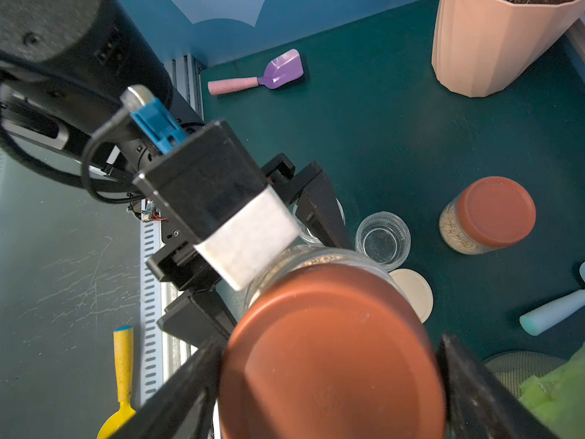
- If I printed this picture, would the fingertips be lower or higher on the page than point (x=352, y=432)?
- Higher
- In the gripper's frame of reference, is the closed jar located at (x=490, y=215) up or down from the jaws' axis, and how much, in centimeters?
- 5.5 cm down
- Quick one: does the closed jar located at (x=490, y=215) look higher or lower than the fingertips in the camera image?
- Higher
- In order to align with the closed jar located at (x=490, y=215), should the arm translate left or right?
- Right
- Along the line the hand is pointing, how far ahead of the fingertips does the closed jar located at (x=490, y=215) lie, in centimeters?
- 21.0 cm
